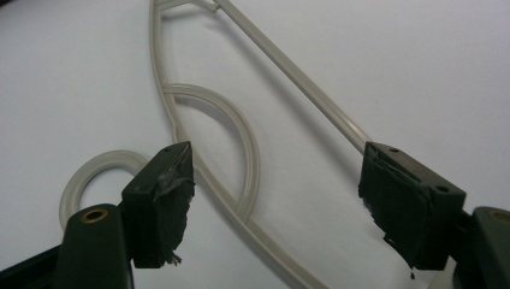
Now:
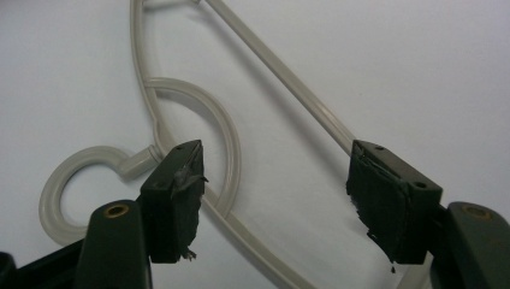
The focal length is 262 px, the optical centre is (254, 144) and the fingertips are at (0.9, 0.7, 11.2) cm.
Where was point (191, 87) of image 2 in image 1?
[209, 93]
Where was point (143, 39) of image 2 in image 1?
[161, 46]
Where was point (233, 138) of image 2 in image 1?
[252, 144]
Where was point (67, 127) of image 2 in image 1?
[87, 131]
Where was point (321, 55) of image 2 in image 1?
[336, 63]
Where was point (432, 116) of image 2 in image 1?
[448, 121]
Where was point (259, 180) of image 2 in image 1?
[277, 185]
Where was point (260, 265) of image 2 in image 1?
[280, 272]
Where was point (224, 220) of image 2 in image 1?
[244, 226]
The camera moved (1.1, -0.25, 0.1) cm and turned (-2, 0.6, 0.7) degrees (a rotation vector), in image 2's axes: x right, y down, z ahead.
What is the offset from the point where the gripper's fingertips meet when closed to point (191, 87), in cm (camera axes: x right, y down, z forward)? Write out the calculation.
Same point in image 1: (209, 93)
Lens distortion: small
Without the rotation = (209, 93) rotated by (2, -0.6, -0.7) degrees = (205, 84)
Shift in x = 205 − 191 = 14 px
Pixels from centre = 205 − 254 = -49 px
Depth = (focal length × move right − pixels from centre × move ahead) ÷ shift = (262 × 1.1 − (-49) × 0.1) ÷ 14 = (288.2 − (-4.9)) ÷ 14 = 293.1 ÷ 14 = 20.9 cm
Right of the camera = (x − centre x) × depth ÷ focal length = (191 − 254) × 20.9 ÷ 262 = -5.0 cm
Down from the camera = (y − centre y) × depth ÷ focal length = (87 − 144) × 20.9 ÷ 262 = -4.5 cm
From the fingertips = (right, down, depth) − fingertips = (-5.0, -4.5, 20.9) − (0.9, 0.7, 11.2) = (-5.9, -5.2, 9.7) cm
Between the fingers? no
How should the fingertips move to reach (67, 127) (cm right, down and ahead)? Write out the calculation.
Same point in image 1: (87, 131)
Lens distortion: small
Without the rotation = (87, 131) rotated by (2, -0.6, -0.7) degrees = (83, 124)
Shift in x = 83 − 67 = 16 px
Pixels from centre = 83 − 254 = -171 px
Depth = (focal length × move right − pixels from centre × move ahead) ÷ shift = (262 × 1.1 − (-171) × 0.1) ÷ 16 = (288.2 − (-17.1)) ÷ 16 = 305.3 ÷ 16 = 19.1 cm
Right of the camera = (x − centre x) × depth ÷ focal length = (67 − 254) × 19.1 ÷ 262 = -13.6 cm
Down from the camera = (y − centre y) × depth ÷ focal length = (127 − 144) × 19.1 ÷ 262 = -1.2 cm
From the fingertips = (right, down, depth) − fingertips = (-13.6, -1.2, 19.1) − (0.9, 0.7, 11.2) = (-14.5, -1.9, 7.9) cm
Between the fingers? no
